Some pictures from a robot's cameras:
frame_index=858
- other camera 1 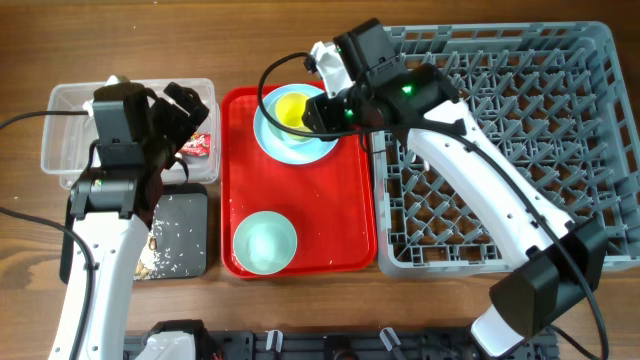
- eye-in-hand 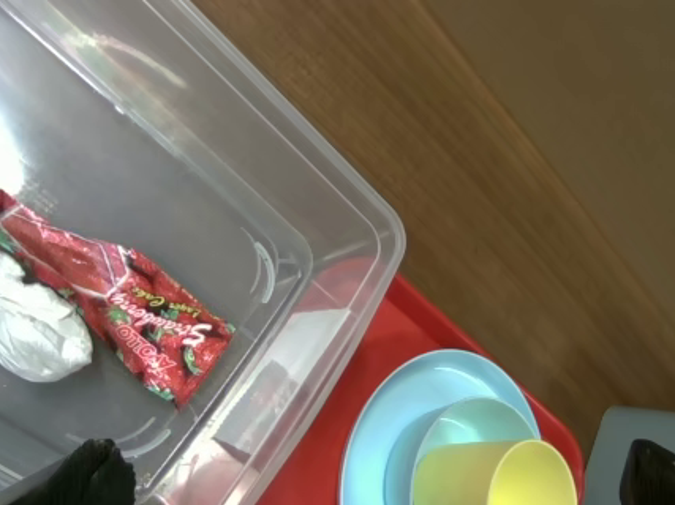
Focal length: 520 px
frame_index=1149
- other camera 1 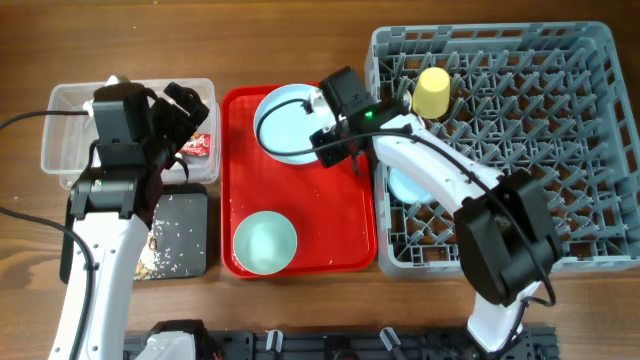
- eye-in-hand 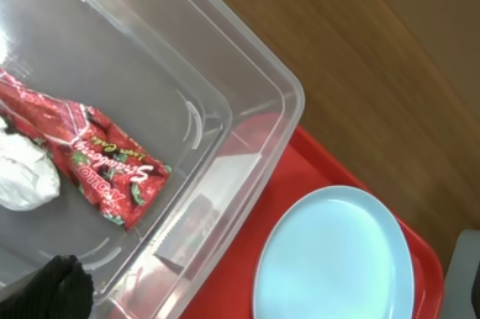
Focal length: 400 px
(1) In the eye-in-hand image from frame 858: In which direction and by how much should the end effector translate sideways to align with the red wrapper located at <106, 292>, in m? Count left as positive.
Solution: +0.138
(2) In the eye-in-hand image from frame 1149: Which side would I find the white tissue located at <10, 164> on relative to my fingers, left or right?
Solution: left
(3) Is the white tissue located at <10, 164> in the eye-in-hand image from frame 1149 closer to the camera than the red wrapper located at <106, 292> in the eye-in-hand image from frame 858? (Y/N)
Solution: Y
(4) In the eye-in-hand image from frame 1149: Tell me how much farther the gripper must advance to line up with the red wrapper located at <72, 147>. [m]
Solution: 0.160
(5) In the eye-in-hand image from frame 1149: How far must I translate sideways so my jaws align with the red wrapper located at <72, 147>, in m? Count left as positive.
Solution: +0.137
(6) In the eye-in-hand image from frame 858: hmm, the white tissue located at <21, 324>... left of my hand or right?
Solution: left
